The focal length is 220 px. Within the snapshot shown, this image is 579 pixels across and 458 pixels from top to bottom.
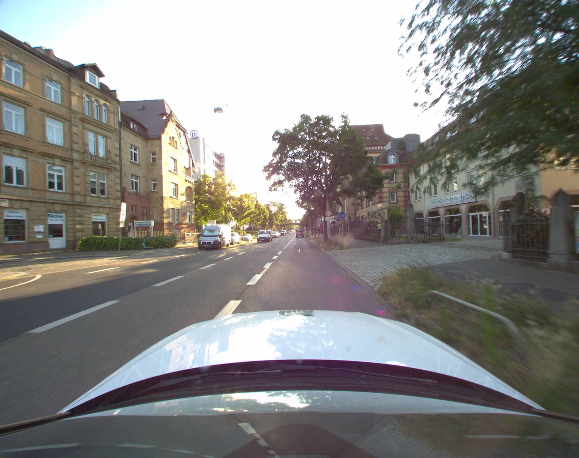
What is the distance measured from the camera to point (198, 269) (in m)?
9.17

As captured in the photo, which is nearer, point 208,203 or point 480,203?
point 480,203

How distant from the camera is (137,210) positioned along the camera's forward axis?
25.6 m

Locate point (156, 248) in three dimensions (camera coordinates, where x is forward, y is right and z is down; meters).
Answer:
(21.06, -13.31, 2.02)

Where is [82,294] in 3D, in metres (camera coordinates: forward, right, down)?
(5.70, -5.57, 1.74)

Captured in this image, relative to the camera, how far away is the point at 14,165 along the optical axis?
1621cm

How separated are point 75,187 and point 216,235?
12.9 meters

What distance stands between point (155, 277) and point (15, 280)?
19.1ft

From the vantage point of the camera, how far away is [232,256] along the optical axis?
45.7ft

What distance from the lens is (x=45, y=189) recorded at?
17725 mm

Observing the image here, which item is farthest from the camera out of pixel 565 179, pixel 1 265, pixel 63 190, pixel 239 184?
pixel 239 184

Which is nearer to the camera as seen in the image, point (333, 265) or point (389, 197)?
point (333, 265)

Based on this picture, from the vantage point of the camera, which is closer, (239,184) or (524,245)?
(524,245)

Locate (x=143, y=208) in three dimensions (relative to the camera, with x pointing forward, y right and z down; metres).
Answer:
(26.86, -18.57, -2.35)

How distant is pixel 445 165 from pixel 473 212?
64.1ft

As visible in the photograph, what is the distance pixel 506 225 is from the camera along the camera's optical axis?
7168 millimetres

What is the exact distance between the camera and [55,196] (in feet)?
60.1

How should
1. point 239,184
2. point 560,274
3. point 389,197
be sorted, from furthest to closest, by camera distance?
point 239,184 → point 389,197 → point 560,274

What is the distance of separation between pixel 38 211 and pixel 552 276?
29189mm

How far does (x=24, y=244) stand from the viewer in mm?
16430

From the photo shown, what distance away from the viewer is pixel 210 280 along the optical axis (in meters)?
6.79

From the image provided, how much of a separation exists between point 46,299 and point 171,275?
119 inches

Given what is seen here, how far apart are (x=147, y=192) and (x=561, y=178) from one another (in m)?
39.8
